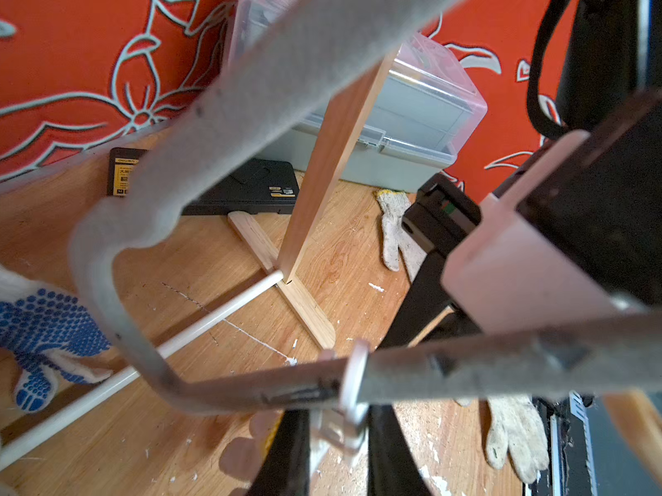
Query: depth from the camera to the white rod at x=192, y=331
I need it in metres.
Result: 0.306 m
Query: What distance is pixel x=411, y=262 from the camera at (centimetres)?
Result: 49.5 cm
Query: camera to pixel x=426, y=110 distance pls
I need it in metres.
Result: 0.433 m
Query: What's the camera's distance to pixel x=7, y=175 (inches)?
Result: 13.0 in
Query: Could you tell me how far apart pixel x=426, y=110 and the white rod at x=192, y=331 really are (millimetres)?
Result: 437 mm
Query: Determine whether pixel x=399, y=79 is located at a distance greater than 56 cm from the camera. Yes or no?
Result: no
